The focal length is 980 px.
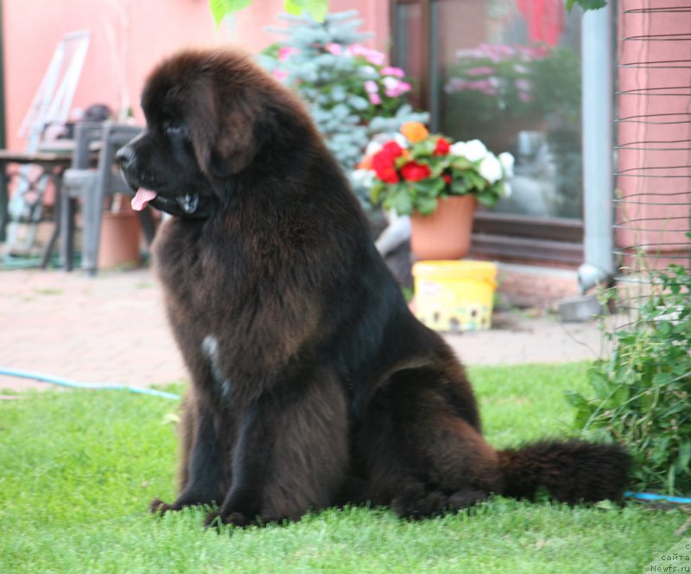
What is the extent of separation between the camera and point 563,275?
24.2 feet

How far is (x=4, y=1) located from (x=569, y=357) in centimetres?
972

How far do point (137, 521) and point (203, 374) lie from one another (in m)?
0.55

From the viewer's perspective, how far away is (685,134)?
6.32 meters

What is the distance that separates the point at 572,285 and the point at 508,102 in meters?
1.65

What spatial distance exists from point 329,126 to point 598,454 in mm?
5132

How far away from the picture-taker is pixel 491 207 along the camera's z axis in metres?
7.12

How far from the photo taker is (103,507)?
11.3 feet

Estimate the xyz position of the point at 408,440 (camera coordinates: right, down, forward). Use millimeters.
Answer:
(202, 489, 3125)

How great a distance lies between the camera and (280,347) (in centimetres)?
299

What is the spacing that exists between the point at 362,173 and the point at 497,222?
50.9 inches

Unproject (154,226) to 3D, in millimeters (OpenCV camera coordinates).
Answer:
(-1945, -610, 9969)

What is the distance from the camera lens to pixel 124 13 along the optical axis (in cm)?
1125

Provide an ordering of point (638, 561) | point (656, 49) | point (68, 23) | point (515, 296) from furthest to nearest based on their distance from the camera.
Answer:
point (68, 23) > point (515, 296) > point (656, 49) > point (638, 561)

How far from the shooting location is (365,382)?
319 cm

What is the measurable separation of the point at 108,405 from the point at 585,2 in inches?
118

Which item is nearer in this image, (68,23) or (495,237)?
(495,237)

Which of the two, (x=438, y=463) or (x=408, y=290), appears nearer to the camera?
(x=438, y=463)

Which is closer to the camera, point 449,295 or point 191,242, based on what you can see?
point 191,242

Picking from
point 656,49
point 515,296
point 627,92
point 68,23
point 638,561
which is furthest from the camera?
point 68,23

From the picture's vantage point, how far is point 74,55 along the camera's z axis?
11883 millimetres

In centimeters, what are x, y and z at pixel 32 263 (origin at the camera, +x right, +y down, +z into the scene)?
(-324, -25, 1015)

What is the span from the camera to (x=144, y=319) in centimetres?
735
